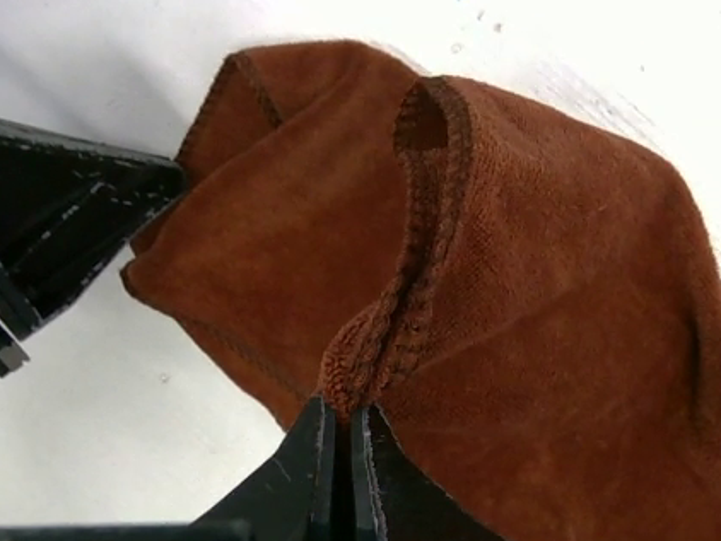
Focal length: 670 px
Q1. which one closer to camera, the surface at 342,357 or the surface at 672,263?
A1. Of the surface at 342,357 and the surface at 672,263, the camera is closer to the surface at 342,357.

Q2. what is distance of the surface at 226,103 to the camera
A2. The surface at 226,103 is at a depth of 27.0 cm.

Q3. Give the depth of the surface at 687,463 relative to the camera.
A3. The camera sees the surface at 687,463 at a depth of 24.8 cm.

Q4. the depth at the surface at 118,241?
A4. The range from the camera to the surface at 118,241 is 24.0 cm.

